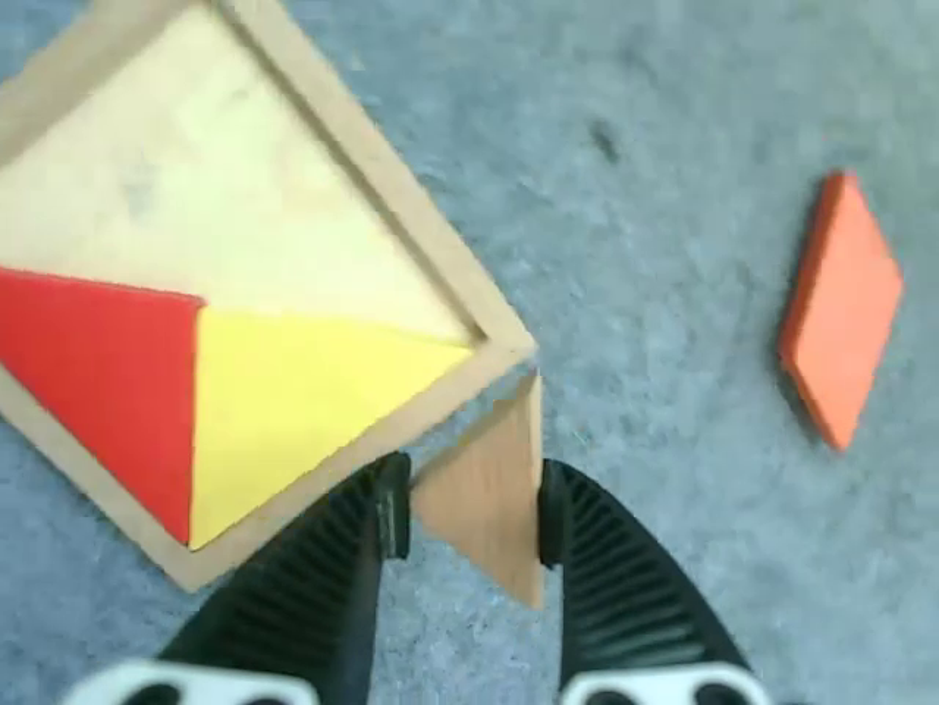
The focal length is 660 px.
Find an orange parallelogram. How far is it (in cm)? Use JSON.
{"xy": [839, 310], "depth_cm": 17.7}
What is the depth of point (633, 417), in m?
0.190
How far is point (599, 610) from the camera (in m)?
0.088
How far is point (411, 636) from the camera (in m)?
0.202
